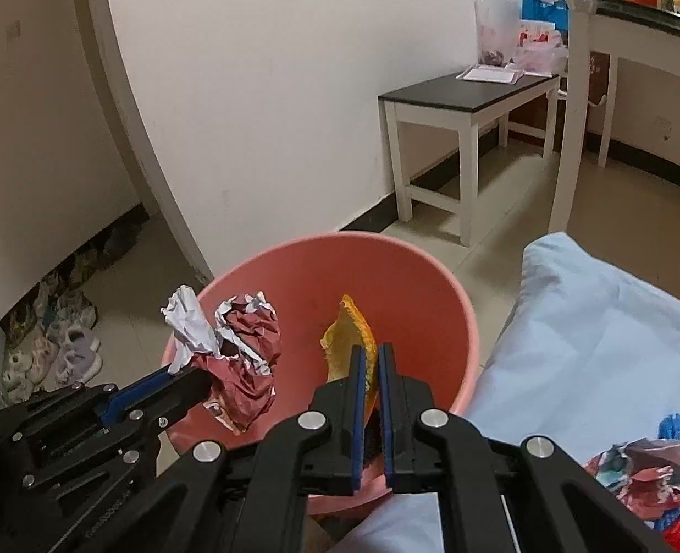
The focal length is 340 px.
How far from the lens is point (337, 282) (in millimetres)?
318

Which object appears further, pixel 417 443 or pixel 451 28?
pixel 451 28

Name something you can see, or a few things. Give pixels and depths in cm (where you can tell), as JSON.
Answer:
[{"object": "white table", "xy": [650, 34]}, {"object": "orange peel", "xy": [350, 342]}, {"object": "dark-topped bench", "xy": [463, 100], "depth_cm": 76.0}]

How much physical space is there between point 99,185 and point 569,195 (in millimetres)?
1987

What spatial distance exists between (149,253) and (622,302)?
5.387ft

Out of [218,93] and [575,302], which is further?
[218,93]

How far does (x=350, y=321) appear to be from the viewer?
0.455 ft

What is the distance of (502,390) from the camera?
7.21 inches

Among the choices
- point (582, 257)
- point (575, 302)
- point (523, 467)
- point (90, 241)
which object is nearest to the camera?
point (523, 467)

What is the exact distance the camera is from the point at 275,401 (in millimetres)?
339

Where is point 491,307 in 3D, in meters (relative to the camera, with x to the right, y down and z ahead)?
(0.398, 0.083, 0.829)

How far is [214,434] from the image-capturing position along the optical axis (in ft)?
0.73

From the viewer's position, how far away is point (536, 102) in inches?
50.59

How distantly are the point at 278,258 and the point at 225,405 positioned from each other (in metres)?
0.16

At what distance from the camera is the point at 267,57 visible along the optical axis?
24.81 inches

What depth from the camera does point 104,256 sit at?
1413 mm

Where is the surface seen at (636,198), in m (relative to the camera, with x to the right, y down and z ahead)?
(1.269, -0.336, 1.009)

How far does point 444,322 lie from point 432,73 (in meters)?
1.11
